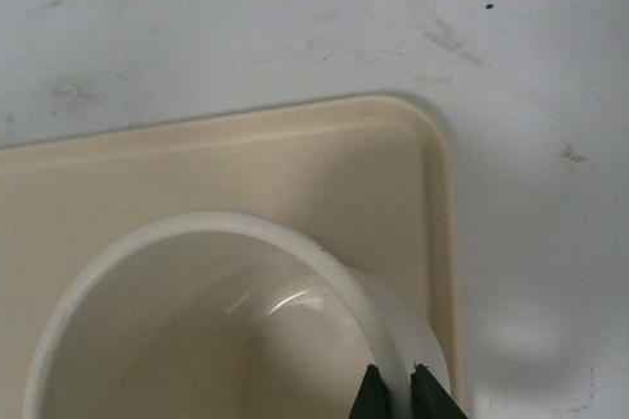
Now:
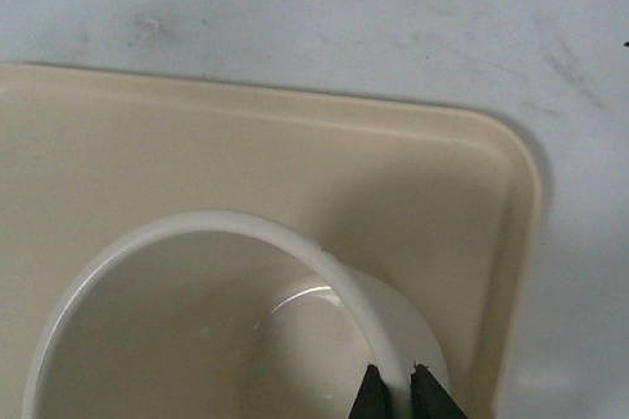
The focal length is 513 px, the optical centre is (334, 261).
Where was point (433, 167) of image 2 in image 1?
[353, 152]
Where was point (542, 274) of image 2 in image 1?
[469, 218]
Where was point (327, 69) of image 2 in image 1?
[240, 91]
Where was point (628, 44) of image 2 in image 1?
[489, 6]
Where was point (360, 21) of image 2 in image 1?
[257, 42]
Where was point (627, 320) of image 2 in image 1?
[548, 237]
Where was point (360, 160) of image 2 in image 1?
[289, 163]
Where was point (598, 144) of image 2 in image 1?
[486, 96]
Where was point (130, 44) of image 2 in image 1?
[54, 113]
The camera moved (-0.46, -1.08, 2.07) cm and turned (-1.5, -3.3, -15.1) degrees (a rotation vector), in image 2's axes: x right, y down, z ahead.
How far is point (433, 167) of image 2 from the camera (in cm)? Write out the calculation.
In image 1: (353, 152)
Lens distortion: small
With the camera's turn undone = (353, 152) rotated by (1.5, 3.3, 15.1) degrees = (412, 150)
Parallax in x = 412 - 433 = -21 px
Pixels from centre = 412 - 334 = 78 px
Depth = (focal length · move right - pixels from centre · move ahead) / parallax = (513 · (-0.46) - 78 · 2.07) / (-21) = (-235.98 - 161.46) / (-21) = -397.44 / (-21) = 18.9 cm
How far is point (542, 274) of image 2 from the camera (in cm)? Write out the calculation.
In image 1: (469, 218)
Lens distortion: small
With the camera's turn undone = (469, 218) rotated by (1.5, 3.3, 15.1) degrees = (510, 245)
Parallax in x = 510 - 542 = -32 px
Pixels from centre = 510 - 334 = 176 px
Depth = (focal length · move right - pixels from centre · move ahead) / parallax = (513 · (-0.46) - 176 · 2.07) / (-32) = (-235.98 - 364.32) / (-32) = -600.3 / (-32) = 18.8 cm
